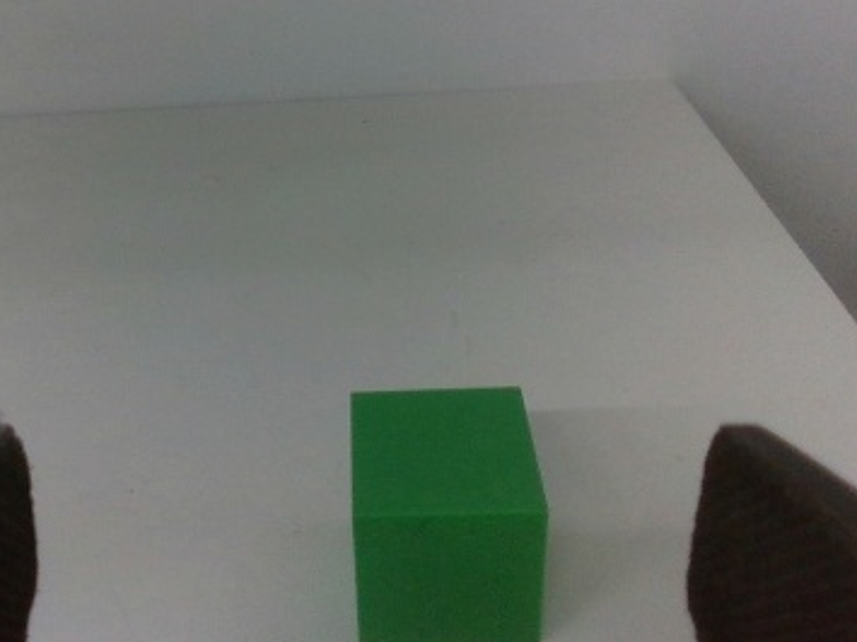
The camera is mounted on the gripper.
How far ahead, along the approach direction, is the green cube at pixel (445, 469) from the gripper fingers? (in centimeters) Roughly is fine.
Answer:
16 centimeters
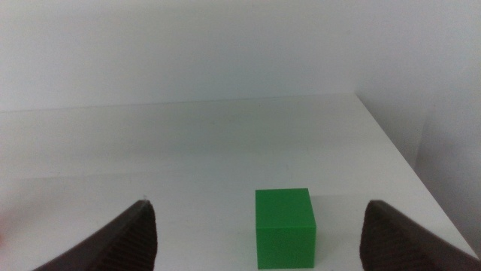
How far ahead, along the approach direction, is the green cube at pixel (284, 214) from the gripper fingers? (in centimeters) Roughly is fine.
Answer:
16 centimeters
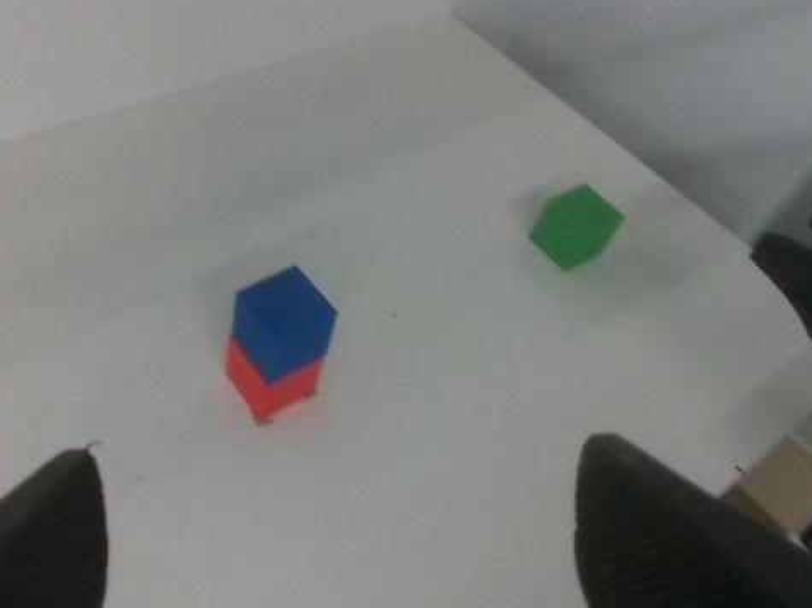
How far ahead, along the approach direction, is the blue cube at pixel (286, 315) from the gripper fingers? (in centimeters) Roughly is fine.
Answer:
37 centimeters
